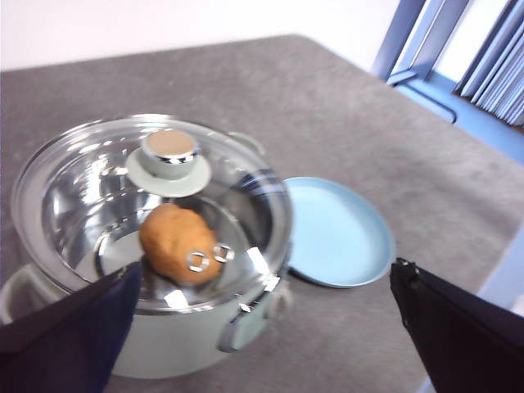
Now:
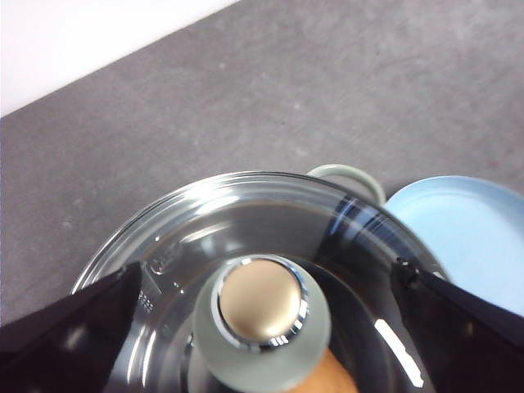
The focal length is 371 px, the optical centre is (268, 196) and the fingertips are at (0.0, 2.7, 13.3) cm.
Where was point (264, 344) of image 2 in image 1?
[165, 159]
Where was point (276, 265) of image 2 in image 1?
[183, 136]
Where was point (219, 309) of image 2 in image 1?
[146, 143]
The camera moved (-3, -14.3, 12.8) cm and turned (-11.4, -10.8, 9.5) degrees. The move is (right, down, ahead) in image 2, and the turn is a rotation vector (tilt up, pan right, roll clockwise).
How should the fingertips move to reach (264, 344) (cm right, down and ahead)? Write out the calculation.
Match in image 1: (165, 159)
Lens distortion: small
Without the rotation = (165, 159) rotated by (11.4, 10.8, -9.5) degrees = (224, 97)
Shift in y = 97 - 344 = -247 px
Pixels from centre = 97 - 196 = -99 px
Depth = (focal length × move down - pixels from centre × move ahead) / shift = (371 × (-14.3) - (-99) × 12.8) / (-247) = (-5305.3 - (-1267.2)) / (-247) = -4038.1 / (-247) = 16.3 cm
Right of the camera = (x - centre x) × depth / focal length = (264 - 268) × 16.3 / 371 = -0.2 cm
Down from the camera = (y - centre y) × depth / focal length = (344 - 196) × 16.3 / 371 = 6.5 cm
From the fingertips = (right, down, depth) - fingertips = (-0.2, 6.5, 16.3) - (0.0, 2.7, 13.3) = (-0.2, 3.8, 3.0) cm
Would closing now pinch that exact spot? no
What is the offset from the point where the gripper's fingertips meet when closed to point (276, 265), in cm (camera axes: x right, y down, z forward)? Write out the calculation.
Match in image 1: (183, 136)
Lens distortion: small
Without the rotation = (183, 136) rotated by (11.4, 10.8, -9.5) degrees = (237, 69)
Shift in y = 69 - 265 = -196 px
Pixels from centre = 69 - 196 = -127 px
Depth = (focal length × move down - pixels from centre × move ahead) / shift = (371 × (-14.3) - (-127) × 12.8) / (-196) = (-5305.3 - (-1625.6)) / (-196) = -3679.7 / (-196) = 18.8 cm
Right of the camera = (x - centre x) × depth / focal length = (276 - 268) × 18.8 / 371 = 0.4 cm
Down from the camera = (y - centre y) × depth / focal length = (265 - 196) × 18.8 / 371 = 3.5 cm
From the fingertips = (right, down, depth) - fingertips = (0.4, 3.5, 18.8) - (0.0, 2.7, 13.3) = (0.4, 0.8, 5.5) cm
Would closing now pinch that exact spot? no
